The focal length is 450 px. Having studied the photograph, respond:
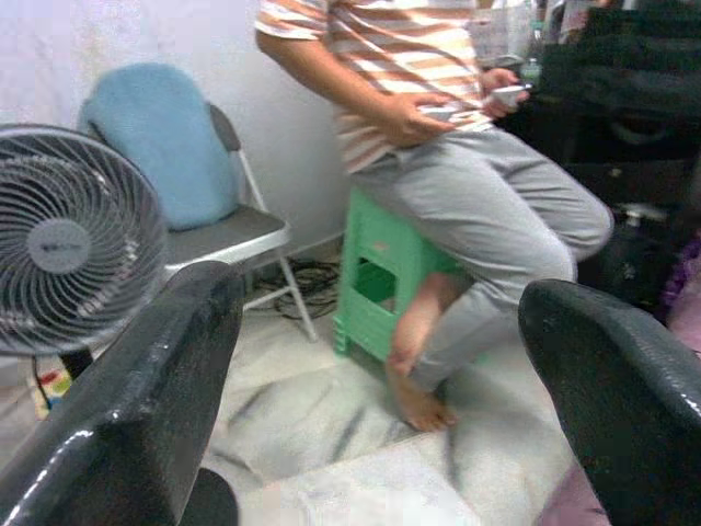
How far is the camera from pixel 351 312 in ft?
3.931

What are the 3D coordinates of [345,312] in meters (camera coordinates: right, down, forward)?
(-0.016, 0.137, 1.218)

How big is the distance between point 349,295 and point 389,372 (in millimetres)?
257

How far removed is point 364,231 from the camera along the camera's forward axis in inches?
42.21

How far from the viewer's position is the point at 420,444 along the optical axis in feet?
3.442

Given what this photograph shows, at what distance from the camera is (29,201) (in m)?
0.504

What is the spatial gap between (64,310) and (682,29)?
1.227 metres

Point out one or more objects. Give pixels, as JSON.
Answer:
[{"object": "green stool", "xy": [378, 270]}]

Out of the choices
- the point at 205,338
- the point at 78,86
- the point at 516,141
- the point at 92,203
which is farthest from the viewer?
the point at 78,86

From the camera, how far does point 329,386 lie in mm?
1209

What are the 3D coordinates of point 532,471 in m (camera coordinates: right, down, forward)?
(0.407, 0.467, 0.985)

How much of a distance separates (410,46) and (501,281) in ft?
1.565

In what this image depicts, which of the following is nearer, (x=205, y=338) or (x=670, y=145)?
(x=205, y=338)

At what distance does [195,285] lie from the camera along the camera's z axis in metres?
0.082

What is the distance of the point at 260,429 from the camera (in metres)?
1.089

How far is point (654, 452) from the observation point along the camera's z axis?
6.2 cm

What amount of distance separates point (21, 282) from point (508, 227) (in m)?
0.720
